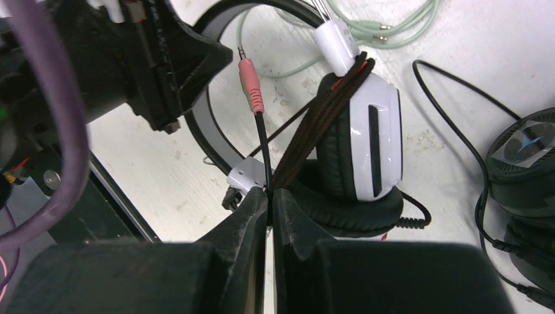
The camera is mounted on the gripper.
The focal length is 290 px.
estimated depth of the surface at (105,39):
15 cm
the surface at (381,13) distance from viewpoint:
27 cm
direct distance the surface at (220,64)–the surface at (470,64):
23 cm
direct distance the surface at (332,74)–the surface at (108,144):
34 cm
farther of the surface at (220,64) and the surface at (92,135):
The surface at (92,135)
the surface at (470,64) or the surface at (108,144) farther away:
The surface at (108,144)
